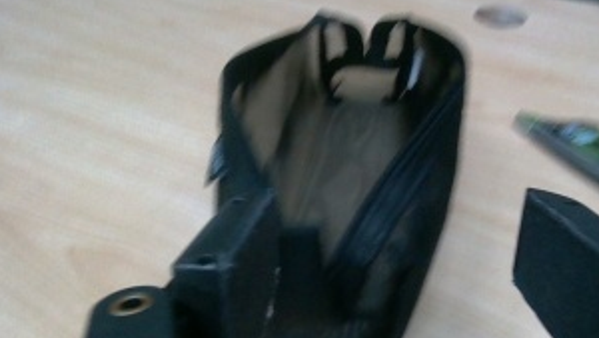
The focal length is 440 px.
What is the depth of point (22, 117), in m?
0.295
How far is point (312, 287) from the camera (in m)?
0.116
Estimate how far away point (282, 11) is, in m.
0.426
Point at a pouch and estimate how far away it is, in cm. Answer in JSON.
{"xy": [342, 109], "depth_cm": 30.4}
